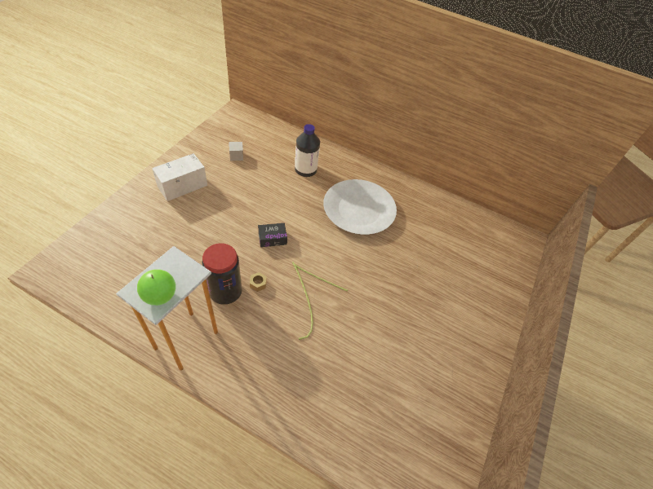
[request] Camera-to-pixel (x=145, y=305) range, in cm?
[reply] 73.5 centimeters.
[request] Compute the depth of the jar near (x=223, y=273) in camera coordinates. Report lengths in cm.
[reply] 91.8 centimeters.
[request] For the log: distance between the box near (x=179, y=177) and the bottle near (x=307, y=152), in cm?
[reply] 35.6 centimeters.
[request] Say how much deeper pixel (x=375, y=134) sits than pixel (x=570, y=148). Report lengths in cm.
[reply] 25.7 centimeters.
